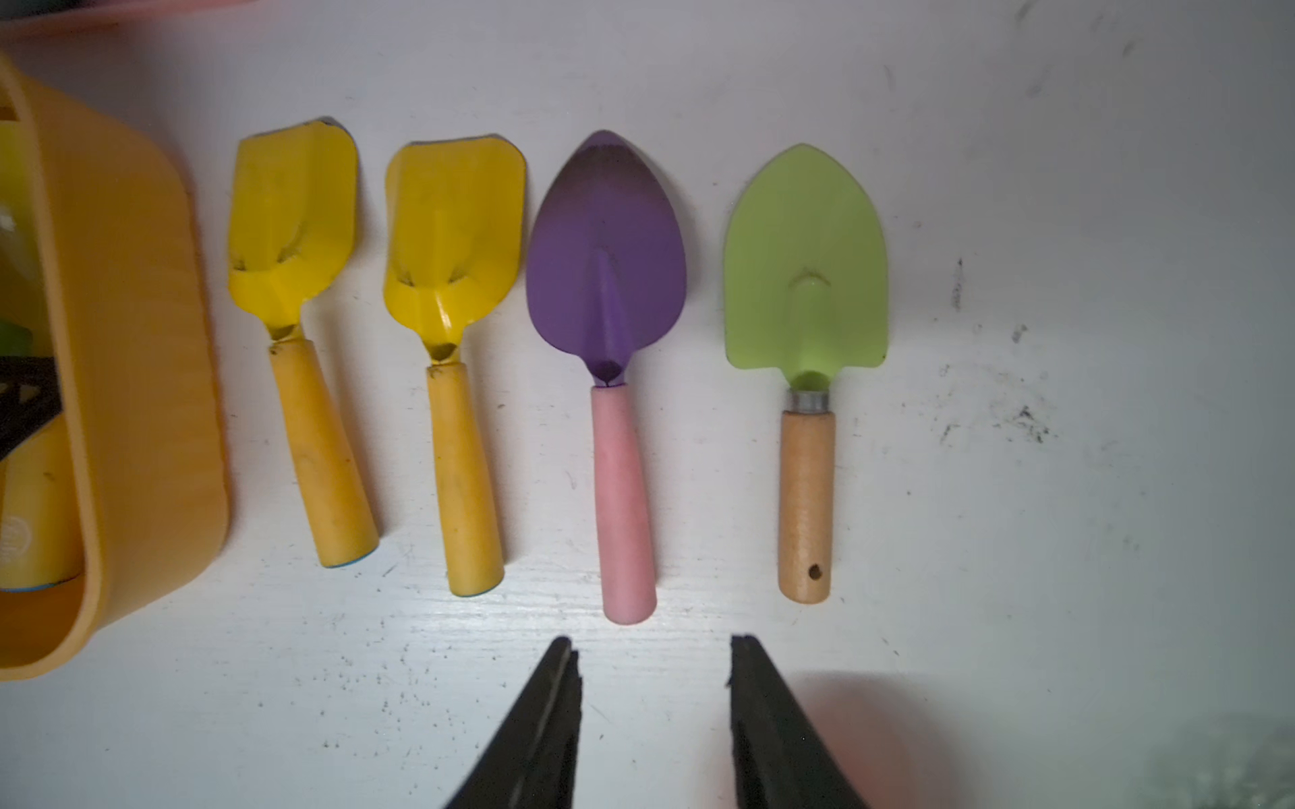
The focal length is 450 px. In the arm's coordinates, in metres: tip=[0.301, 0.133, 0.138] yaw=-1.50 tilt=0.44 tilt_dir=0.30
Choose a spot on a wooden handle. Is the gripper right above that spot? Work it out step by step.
Wooden handle: pixel (807, 502)
Spot straight below the gripper: (677, 501)
Offset right in the image ≈ 0.058 m
Offset up in the image ≈ 0.006 m
Image right, in the arm's axes = (cos(yaw), sin(yaw)) = (cos(-1.50), sin(-1.50)) = (0.071, -0.997)
Image up, in the arm's axes = (-sin(yaw), cos(yaw)) = (0.997, 0.071)
Move = offset right × image right + offset up × image up = 0.058 × (0.071, -0.997) + 0.006 × (0.997, 0.071) = (0.010, -0.057) m
Goal = tip + move = (0.301, 0.133) + (0.010, -0.057) = (0.311, 0.076) m
Length of the move = √(0.010² + (-0.057)²) = 0.058 m
Lined up (within 0.02 m)? 0.058 ≥ 0.02, so no
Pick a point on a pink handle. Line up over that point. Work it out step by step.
Pink handle: pixel (625, 506)
Spot straight below the gripper: (677, 501)
Offset right in the image ≈ -0.022 m
Offset up in the image ≈ 0.003 m
Image right, in the arm's axes = (cos(yaw), sin(yaw)) = (cos(-1.50), sin(-1.50)) = (0.071, -0.997)
Image up, in the arm's axes = (-sin(yaw), cos(yaw)) = (0.997, 0.071)
Move = offset right × image right + offset up × image up = -0.022 × (0.071, -0.997) + 0.003 × (0.997, 0.071) = (0.001, 0.022) m
Goal = tip + move = (0.301, 0.133) + (0.001, 0.022) = (0.302, 0.155) m
Length of the move = √(0.001² + 0.022²) = 0.022 m
Lined up to begin with (within 0.02 m)? 0.022 ≥ 0.02, so no
